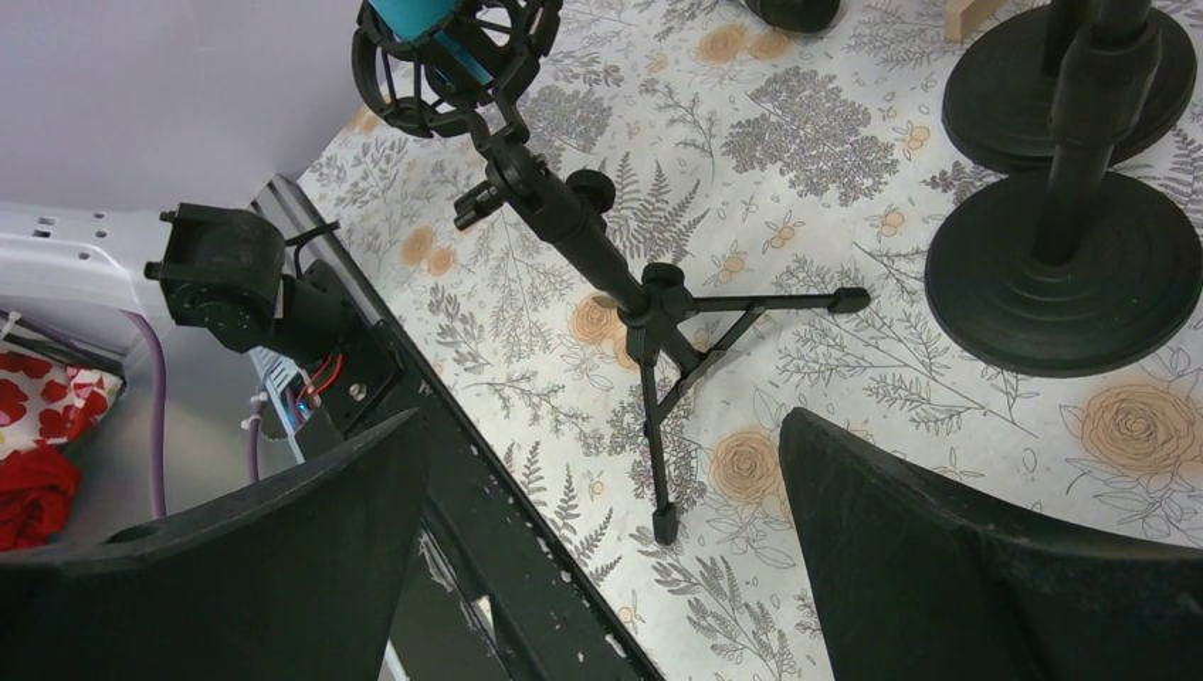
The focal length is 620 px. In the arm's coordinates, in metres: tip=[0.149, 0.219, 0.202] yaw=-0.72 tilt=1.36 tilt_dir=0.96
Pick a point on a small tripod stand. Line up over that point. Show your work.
Small tripod stand: pixel (558, 205)
Where the gripper would land: (793, 539)
Gap right in the image ≈ -0.029 m
Gap up in the image ≈ 0.093 m
Image right, in the arm's axes = (cos(yaw), sin(yaw)) = (cos(-0.72), sin(-0.72)) = (0.752, -0.659)
Image up, in the arm's axes = (-sin(yaw), cos(yaw)) = (0.659, 0.752)
Move = gap right * image right + gap up * image up = -0.029 * (0.752, -0.659) + 0.093 * (0.659, 0.752) = (0.039, 0.089) m
New position = tip + move = (0.149, 0.219) + (0.039, 0.089) = (0.188, 0.308) m
Length of the move = sqrt(0.039^2 + 0.089^2) = 0.097 m
Lined up before the move (within 0.02 m)? 0.097 >= 0.02, so no
